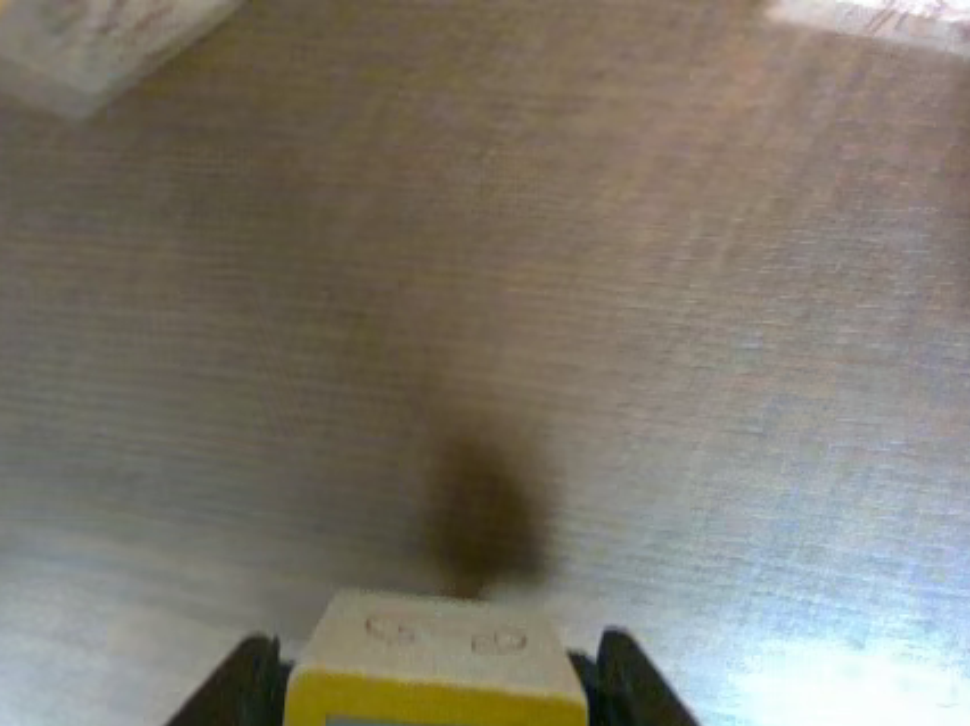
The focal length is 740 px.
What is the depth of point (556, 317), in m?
0.104
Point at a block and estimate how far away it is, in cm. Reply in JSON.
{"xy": [436, 695], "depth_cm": 7.7}
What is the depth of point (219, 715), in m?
0.070
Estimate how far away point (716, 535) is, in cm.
10.6
